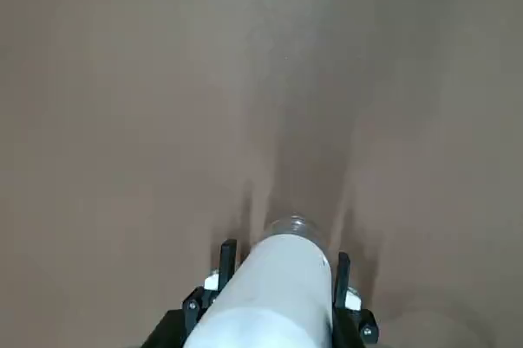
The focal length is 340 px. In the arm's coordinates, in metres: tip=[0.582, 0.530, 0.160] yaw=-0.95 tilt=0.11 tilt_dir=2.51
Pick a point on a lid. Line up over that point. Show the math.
Lid: pixel (259, 329)
Spot straight below the gripper: (260, 317)
Error right in the picture ≈ 0.006 m
Error up in the picture ≈ 0.015 m (as if seen from straight overhead; perspective puts the point's pixel below the landing spot)
Picture right, in the arm's axes = (cos(yaw), sin(yaw)) = (cos(-0.95), sin(-0.95)) = (0.582, -0.813)
Picture up, in the arm's axes = (-sin(yaw), cos(yaw)) = (0.813, 0.582)
Move = error right · picture right + error up · picture up = 0.006 · (0.582, -0.813) + 0.015 · (0.813, 0.582) = (0.016, 0.004) m
New position = tip + move = (0.582, 0.530) + (0.016, 0.004) = (0.598, 0.534) m
Length of the move = √(0.016² + 0.004²) = 0.016 m
Lined up before the move (within 0.02 m)? 0.016 < 0.02, so yes
